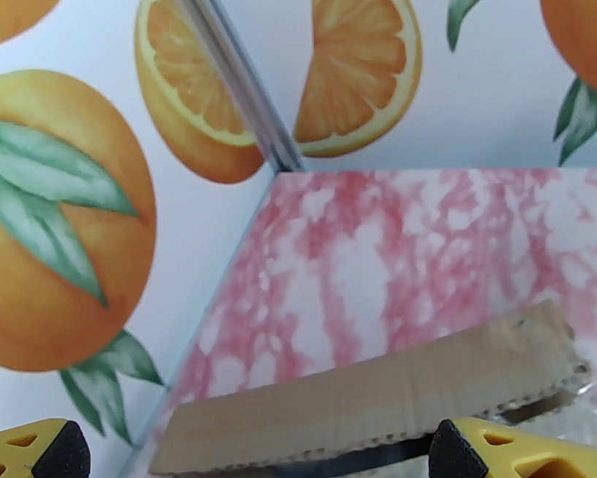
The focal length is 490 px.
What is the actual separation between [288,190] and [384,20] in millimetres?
257

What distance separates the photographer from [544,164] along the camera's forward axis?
1.847 ft

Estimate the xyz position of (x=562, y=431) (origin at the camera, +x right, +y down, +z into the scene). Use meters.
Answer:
(0.117, 0.085, 0.179)

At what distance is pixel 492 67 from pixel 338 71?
188mm

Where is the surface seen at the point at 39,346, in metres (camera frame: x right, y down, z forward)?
(-0.227, 0.100, 0.388)

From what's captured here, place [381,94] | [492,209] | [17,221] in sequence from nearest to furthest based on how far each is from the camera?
1. [17,221]
2. [492,209]
3. [381,94]

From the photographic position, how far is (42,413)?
389 mm

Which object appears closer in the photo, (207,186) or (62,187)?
(62,187)

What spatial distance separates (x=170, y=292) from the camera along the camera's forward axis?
0.536 metres

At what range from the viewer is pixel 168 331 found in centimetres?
53.6

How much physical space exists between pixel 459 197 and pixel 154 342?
37.3 cm

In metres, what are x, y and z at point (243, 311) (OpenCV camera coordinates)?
(-0.060, 0.080, 0.544)

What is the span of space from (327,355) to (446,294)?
0.424 ft

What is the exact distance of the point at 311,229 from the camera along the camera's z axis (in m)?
0.588

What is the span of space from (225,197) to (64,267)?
250 mm

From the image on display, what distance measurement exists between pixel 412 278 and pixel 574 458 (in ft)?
1.396

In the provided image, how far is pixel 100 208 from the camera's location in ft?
1.462

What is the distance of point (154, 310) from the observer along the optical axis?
51.6 cm

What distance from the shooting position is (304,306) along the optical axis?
20.43 inches

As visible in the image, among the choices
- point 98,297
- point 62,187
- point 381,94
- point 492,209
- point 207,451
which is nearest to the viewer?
point 207,451

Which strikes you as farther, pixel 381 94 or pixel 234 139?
pixel 234 139

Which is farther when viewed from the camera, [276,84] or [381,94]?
[276,84]

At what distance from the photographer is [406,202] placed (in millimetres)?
561
